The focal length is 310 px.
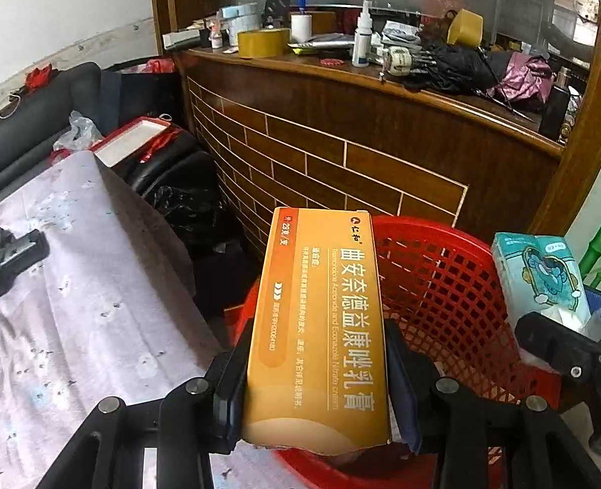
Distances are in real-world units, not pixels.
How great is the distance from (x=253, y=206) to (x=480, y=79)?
658mm

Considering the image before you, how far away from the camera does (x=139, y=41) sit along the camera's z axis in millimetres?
1137

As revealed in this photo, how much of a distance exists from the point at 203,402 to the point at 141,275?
216mm

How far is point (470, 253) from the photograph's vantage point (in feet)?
0.711

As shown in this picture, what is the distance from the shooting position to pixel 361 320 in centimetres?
10.4

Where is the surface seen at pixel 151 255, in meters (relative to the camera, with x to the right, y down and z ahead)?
(-0.159, 0.011, 0.300)

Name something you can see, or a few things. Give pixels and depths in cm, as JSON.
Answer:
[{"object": "orange box", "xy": [320, 320], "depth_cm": 10.3}, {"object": "cloth-covered table", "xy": [75, 315], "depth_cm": 21.8}, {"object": "red basket", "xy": [445, 295], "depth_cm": 24.9}]

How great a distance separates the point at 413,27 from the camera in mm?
401

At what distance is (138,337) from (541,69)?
0.530m

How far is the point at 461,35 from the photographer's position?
288 mm

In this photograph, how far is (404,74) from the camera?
0.326m

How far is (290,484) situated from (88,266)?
26.3cm

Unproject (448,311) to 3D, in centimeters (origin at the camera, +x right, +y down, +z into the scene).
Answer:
(13.3, 6.1, 25.1)

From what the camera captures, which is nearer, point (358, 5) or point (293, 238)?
point (293, 238)

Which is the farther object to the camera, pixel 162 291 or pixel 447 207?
pixel 447 207

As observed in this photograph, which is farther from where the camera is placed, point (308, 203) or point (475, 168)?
point (308, 203)

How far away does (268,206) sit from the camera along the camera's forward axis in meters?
0.770

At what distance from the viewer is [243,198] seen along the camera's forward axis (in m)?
0.870
